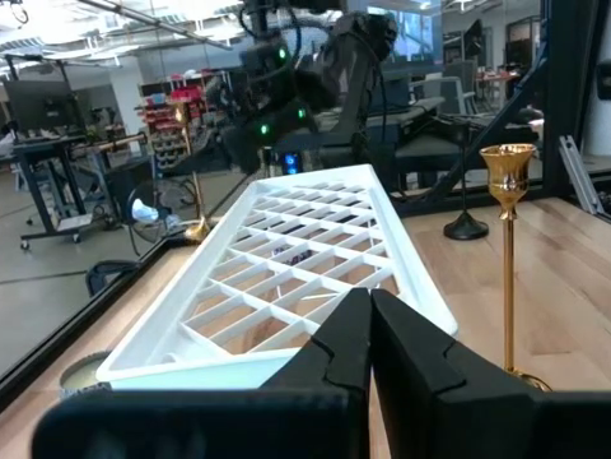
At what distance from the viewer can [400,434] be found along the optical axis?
0.075 meters

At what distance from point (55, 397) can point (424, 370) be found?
0.579 m

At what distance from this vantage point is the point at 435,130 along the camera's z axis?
1.104 metres

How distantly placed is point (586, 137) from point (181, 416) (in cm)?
92.4

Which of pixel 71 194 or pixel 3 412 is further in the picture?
pixel 71 194

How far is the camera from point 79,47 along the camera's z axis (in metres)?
4.137

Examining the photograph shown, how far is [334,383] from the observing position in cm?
5.9

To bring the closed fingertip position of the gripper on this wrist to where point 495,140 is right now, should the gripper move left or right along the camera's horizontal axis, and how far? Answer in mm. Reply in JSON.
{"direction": "right", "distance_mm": 350}

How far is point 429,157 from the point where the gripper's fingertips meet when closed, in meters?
0.890

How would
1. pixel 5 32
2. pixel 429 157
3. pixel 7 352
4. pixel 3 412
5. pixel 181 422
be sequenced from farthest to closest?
pixel 5 32 > pixel 7 352 > pixel 429 157 > pixel 3 412 > pixel 181 422

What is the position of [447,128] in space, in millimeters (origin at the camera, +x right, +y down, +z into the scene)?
(371, -264, 1052)

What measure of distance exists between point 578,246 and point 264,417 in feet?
2.183

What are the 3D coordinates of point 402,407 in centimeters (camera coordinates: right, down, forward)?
(1.8, 3.2, 7.2)

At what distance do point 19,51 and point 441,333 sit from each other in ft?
17.094

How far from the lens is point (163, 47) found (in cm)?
418.6

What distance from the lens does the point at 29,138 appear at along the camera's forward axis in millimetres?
3403

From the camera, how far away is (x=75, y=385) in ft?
1.531

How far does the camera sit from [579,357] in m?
0.379

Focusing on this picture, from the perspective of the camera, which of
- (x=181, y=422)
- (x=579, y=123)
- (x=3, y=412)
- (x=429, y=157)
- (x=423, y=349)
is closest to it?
(x=181, y=422)

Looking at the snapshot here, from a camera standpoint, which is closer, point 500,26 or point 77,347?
point 77,347

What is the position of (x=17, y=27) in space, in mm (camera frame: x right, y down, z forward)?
(-2691, -1890, 4025)

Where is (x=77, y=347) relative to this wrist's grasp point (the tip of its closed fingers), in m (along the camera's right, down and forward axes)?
(-0.348, 0.151, 0.507)

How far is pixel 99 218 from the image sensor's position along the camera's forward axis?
11.805 ft

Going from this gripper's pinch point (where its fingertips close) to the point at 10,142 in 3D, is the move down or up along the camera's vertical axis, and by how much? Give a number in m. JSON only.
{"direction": "up", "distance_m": 0.713}

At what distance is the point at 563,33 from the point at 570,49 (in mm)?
30

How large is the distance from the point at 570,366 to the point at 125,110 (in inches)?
184.03
